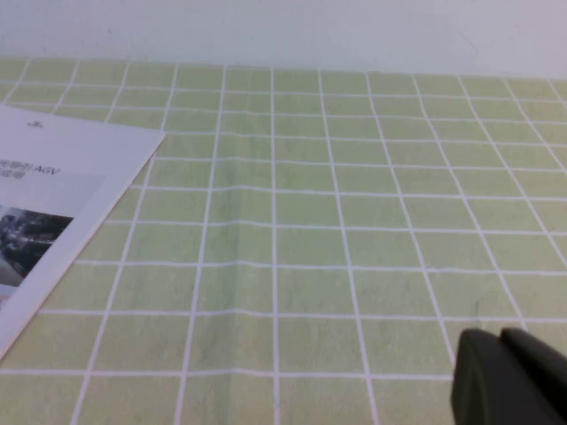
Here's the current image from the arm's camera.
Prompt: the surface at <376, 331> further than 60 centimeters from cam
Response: no

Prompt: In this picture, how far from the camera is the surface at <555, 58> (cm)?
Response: approximately 56.2 centimeters

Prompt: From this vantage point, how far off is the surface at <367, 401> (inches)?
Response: approximately 10.6 inches

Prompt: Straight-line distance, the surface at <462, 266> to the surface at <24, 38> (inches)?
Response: approximately 18.4 inches

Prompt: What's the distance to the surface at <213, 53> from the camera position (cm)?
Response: approximately 55.0 centimeters

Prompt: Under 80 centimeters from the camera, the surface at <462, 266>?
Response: yes

